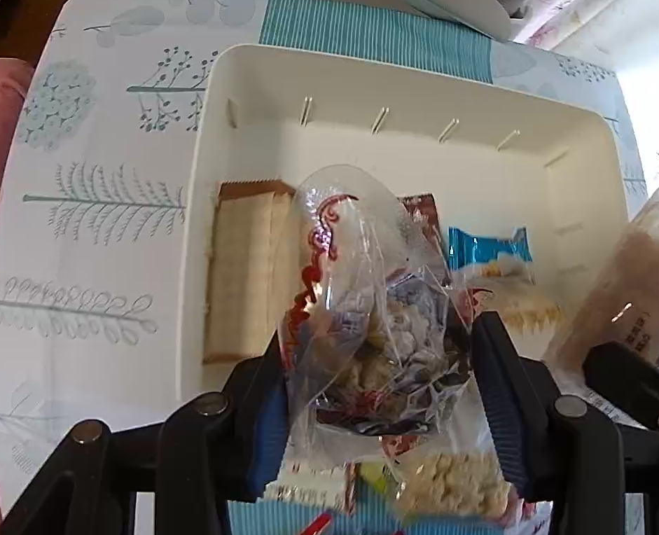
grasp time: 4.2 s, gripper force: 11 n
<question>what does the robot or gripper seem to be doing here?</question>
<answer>it seems to be picking up or putting down a clear plastic bag of snacks at a white bin.</answer>
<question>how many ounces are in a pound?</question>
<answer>16 ounces</answer>
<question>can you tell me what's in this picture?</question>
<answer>a black two-fingered gripper holds a clear, red-patterned bag over a white bin with several wrapped snacks, on a tablecloth printed with leaves.</answer>
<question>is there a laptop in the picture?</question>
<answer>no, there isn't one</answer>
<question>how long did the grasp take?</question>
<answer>4.2 s</answer>
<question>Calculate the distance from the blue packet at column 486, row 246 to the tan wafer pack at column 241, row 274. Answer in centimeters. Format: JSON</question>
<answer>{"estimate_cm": 19.0}</answer>
